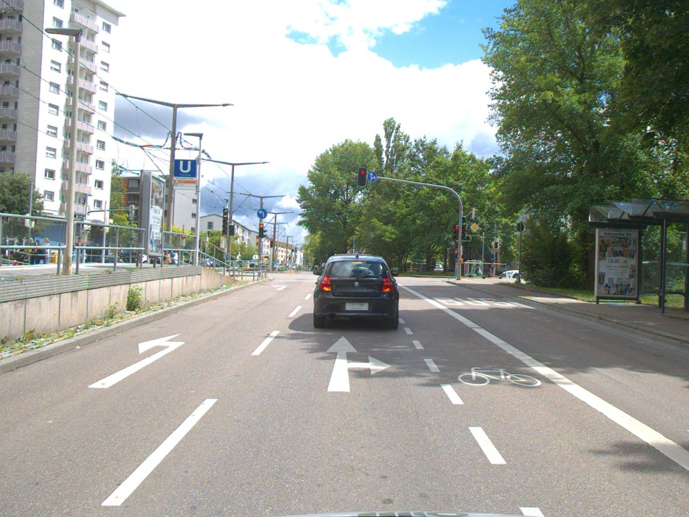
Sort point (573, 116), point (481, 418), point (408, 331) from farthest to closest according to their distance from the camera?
point (573, 116) > point (408, 331) > point (481, 418)

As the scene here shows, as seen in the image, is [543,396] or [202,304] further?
[202,304]

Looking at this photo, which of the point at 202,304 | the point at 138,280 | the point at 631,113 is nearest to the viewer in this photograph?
the point at 138,280

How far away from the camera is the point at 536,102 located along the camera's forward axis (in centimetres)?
2621

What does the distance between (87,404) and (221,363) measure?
2838 millimetres

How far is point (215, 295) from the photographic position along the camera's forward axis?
21.5 metres

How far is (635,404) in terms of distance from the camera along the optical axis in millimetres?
7122

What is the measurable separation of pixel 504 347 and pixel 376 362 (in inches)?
102

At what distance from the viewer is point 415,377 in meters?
8.69

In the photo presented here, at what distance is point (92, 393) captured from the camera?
7.52 metres

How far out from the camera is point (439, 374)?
884 centimetres

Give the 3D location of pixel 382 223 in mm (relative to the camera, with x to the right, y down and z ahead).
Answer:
(4242, -3735, 77191)

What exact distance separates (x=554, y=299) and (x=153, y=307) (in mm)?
12563

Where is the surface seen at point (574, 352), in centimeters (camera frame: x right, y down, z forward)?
(366, 142, 1090)

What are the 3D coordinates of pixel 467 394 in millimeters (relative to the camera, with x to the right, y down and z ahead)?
(1354, 1426, 7592)

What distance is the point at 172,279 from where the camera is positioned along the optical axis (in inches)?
733

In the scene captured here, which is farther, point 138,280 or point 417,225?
point 417,225

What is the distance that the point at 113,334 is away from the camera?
40.2 ft

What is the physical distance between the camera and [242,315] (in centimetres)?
1635

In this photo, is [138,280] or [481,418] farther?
[138,280]

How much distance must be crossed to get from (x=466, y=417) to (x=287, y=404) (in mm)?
1797

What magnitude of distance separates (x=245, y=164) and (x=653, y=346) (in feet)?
185

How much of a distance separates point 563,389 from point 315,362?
11.3 ft
